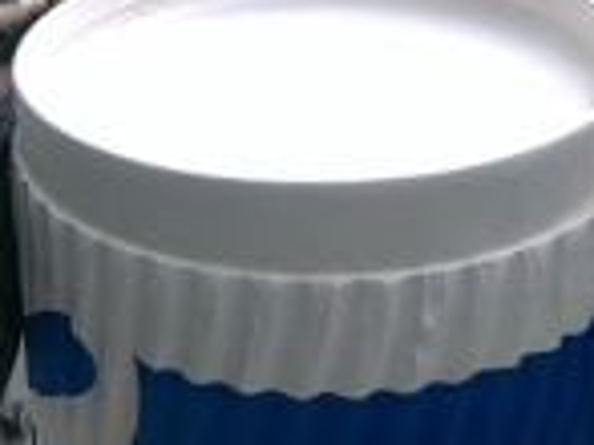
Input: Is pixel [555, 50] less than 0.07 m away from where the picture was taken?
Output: no
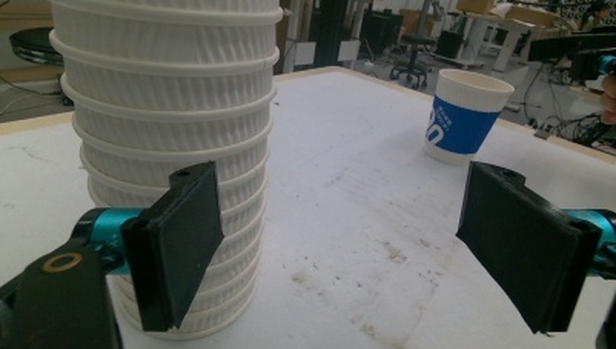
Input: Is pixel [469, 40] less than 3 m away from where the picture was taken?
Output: no
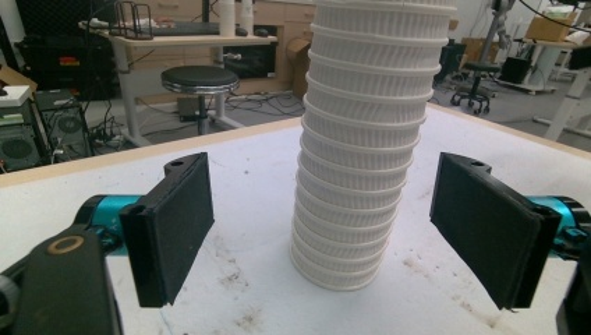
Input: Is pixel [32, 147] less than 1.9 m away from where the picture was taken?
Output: yes
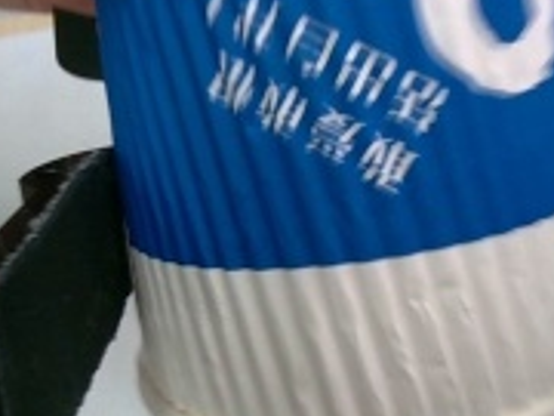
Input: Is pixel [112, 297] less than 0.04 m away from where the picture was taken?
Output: no
